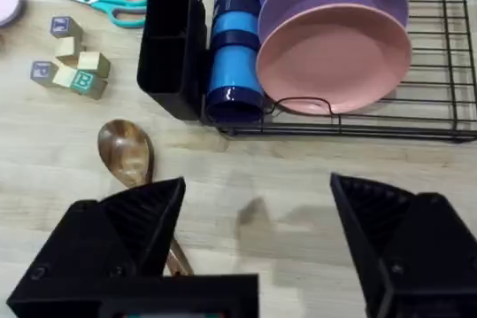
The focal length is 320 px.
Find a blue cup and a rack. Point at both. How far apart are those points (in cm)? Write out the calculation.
Blue cup: pixel (234, 96), depth ≈ 39.0 cm
Rack: pixel (447, 105), depth ≈ 47.6 cm
Gap across the image ≈ 30.8 cm
Depth gap = 47.6 − 39.0 = 8.6 cm
Straight-line distance = √(gap across the image² + depth gap²) = √(30.8² + 8.6²) = 32.0 cm
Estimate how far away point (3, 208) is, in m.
0.471
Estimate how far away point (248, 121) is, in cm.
44.2
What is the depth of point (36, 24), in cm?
54.1
